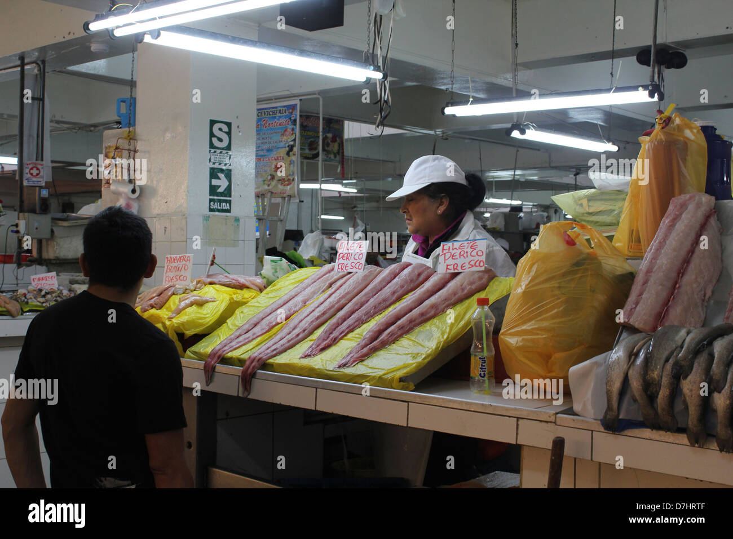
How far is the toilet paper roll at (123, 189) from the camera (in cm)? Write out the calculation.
Edge pixels: (110, 185), (140, 193)
Physical span ≈ 25.4 cm
Apparent span = sqrt((140 - 110)^2 + (193 - 185)^2) = 31 px
Focal length ≈ 710 px
Distance from the camera = focal length * physical span / apparent span = 710 * 25.4 / 31 = 581.7 cm
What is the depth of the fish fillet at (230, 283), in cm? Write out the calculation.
Edge pixels: (197, 278), (266, 286)
Physical span ≈ 37.9 cm
Apparent span = sqrt((266 - 197)^2 + (286 - 278)^2) = 69 px
Distance from the camera = focal length * physical span / apparent span = 710 * 37.9 / 69 = 390.0 cm
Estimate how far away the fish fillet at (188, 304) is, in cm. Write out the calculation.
Edge pixels: (167, 317), (214, 297)
Physical span ≈ 25.2 cm
Apparent span = sqrt((214 - 167)^2 + (317 - 297)^2) = 51 px
Distance from the camera = focal length * physical span / apparent span = 710 * 25.2 / 51 = 350.8 cm
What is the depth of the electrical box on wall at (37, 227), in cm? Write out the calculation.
Edge pixels: (21, 225), (51, 225)
Physical span ≈ 24.7 cm
Apparent span = 51 - 21 = 30 px
Distance from the camera = focal length * physical span / apparent span = 710 * 24.7 / 30 = 584.6 cm
